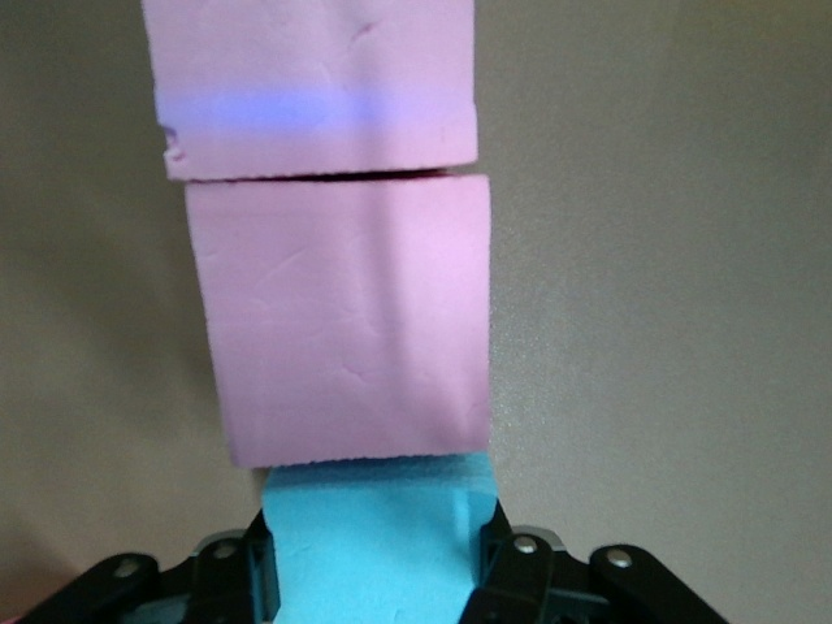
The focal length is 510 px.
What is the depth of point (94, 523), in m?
0.180
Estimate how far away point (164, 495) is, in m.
0.179
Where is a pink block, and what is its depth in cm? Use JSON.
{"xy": [276, 87], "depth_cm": 9.2}
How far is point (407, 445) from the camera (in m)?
0.112
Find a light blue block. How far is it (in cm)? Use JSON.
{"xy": [377, 536], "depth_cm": 11.6}
